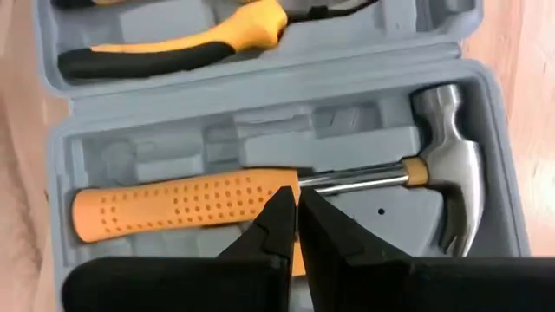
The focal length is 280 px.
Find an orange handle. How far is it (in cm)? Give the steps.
Position in the image: (220, 198)
Edge pixels: (183, 179), (189, 225)
Size in the image = √((189 - 183)² + (225 - 179)²) = 46 px
Real size ≈ 2.1 cm
Depth = focal length · real size / size in the image = 280 · 2.1 / 46 = 12.8 cm
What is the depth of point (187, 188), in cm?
12.4
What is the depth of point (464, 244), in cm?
12.1
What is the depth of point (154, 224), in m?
0.125
